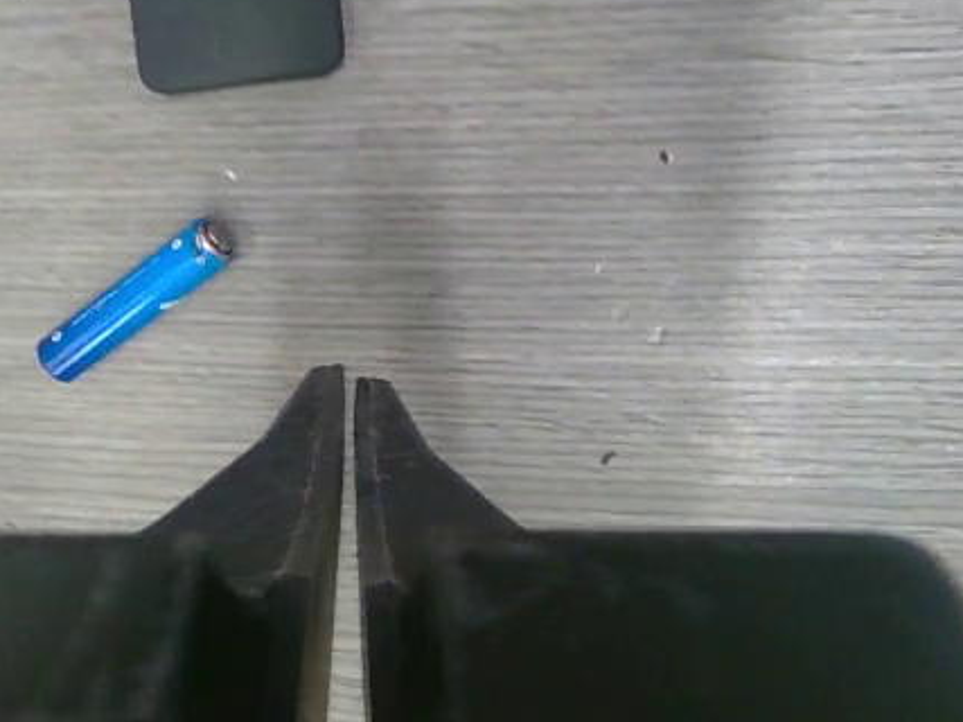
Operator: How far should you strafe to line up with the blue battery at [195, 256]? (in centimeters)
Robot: Left: 2.8 cm.
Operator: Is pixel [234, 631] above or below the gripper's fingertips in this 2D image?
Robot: Below.
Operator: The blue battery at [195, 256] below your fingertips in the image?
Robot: No.
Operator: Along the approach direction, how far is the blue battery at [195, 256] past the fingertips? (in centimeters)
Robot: ~2.7 cm.
